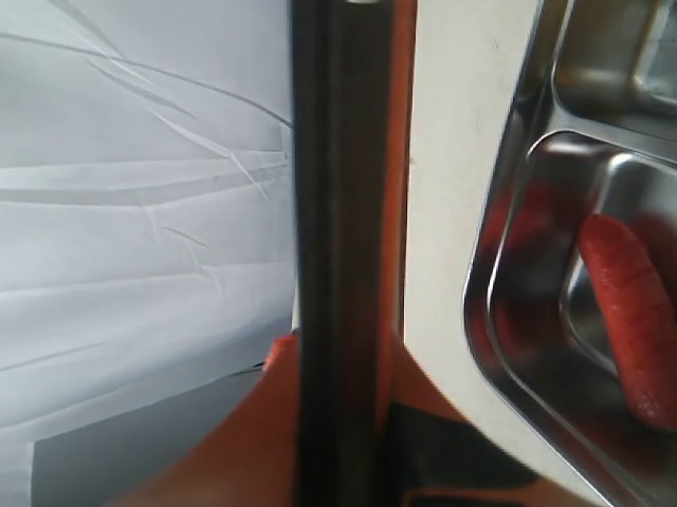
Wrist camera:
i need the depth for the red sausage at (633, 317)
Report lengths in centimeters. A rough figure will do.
23 centimeters.
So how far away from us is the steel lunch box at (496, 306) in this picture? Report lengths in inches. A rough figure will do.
11 inches.
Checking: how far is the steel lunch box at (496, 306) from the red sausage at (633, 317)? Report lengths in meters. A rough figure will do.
0.07 meters.
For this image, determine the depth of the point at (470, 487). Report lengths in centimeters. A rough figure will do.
6 centimeters.
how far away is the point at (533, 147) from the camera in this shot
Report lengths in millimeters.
247 millimeters.
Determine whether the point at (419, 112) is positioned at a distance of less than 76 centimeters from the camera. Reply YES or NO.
YES.
